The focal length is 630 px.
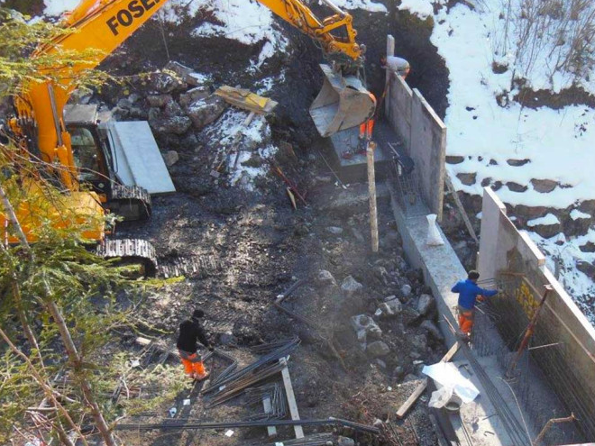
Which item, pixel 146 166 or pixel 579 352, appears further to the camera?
pixel 146 166

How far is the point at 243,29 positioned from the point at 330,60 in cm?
306

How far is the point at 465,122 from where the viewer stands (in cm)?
1302

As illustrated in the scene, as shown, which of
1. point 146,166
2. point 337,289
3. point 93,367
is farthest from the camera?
point 146,166

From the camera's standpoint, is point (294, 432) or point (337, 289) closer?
point (294, 432)

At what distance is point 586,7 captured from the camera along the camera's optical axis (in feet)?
46.6

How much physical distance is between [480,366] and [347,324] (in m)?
1.85

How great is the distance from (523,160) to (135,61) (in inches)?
325

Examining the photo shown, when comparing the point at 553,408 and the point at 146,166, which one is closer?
the point at 553,408

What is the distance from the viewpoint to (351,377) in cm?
787

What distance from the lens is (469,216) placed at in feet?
38.5

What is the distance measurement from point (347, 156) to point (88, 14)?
505cm

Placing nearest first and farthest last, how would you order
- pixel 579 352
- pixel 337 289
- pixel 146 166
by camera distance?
pixel 579 352
pixel 337 289
pixel 146 166

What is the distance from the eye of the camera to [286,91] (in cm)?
1295

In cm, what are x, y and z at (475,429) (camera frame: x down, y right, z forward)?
(237, 204, 702)

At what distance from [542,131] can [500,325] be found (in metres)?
6.07

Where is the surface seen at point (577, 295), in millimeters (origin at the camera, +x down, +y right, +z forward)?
(1275, 4897, 10640)

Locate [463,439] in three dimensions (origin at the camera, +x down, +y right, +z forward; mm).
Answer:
(2439, 1873, 6885)

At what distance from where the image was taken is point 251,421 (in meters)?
7.13

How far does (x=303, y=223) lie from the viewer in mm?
10712

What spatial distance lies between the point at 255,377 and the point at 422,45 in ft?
29.4

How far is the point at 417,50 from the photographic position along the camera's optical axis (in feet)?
45.2

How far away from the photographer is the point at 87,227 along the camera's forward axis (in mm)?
4101
